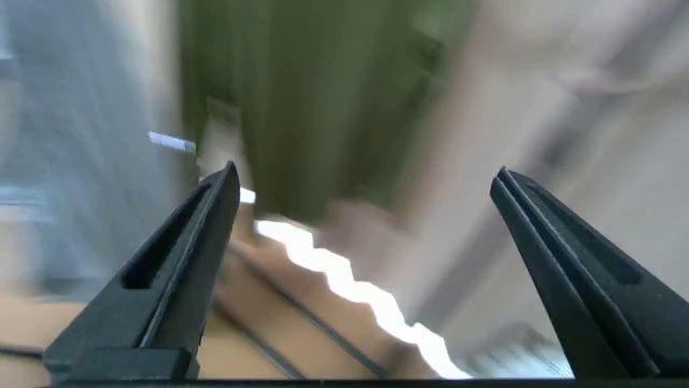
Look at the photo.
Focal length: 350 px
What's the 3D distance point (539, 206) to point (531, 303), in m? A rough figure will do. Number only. 0.52
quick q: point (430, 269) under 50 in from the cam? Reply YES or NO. YES
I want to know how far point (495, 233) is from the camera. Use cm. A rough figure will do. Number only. 63
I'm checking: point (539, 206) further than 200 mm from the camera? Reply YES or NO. NO
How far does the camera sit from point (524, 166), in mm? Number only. 710
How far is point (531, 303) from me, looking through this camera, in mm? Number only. 588
